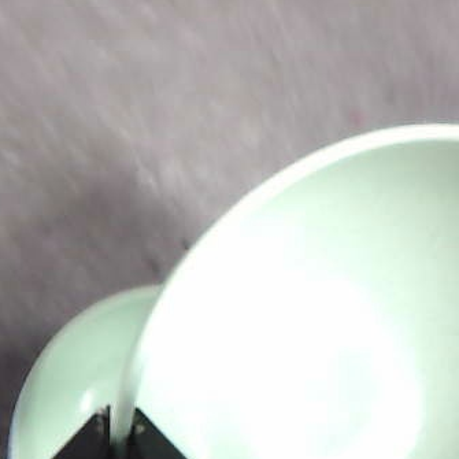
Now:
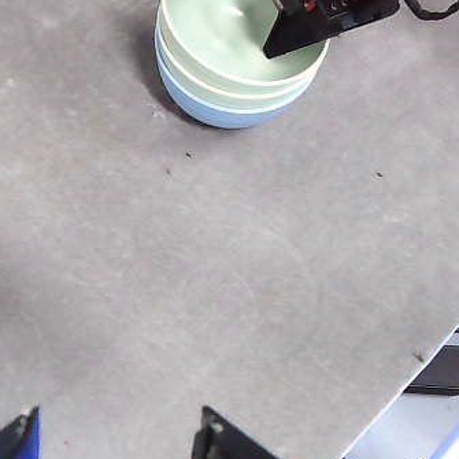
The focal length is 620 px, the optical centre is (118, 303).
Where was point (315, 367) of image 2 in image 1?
out of view
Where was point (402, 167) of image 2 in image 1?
out of view
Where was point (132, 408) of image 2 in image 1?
out of view
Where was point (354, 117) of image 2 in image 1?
hidden
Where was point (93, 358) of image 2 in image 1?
out of view
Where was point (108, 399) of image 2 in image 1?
out of view
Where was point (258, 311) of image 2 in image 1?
out of view
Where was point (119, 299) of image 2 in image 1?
out of view
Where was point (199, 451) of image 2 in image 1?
on the gripper
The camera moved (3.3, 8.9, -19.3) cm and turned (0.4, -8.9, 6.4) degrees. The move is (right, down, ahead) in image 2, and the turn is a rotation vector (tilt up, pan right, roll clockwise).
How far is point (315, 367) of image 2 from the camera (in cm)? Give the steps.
In image 1: out of view, so can't triangulate
Estimated depth ≈ 48.1 cm
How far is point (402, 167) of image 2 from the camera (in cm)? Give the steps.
In image 1: out of view, so can't triangulate
Estimated depth ≈ 54.8 cm
